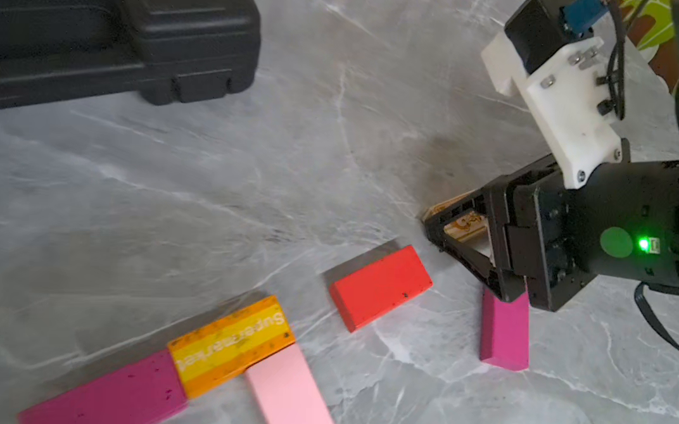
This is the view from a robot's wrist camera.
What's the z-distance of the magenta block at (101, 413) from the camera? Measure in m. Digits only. 0.200
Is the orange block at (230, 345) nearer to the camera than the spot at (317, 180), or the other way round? orange block at (230, 345)
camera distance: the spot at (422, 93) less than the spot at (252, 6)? No
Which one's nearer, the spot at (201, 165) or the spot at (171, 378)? spot at (171, 378)
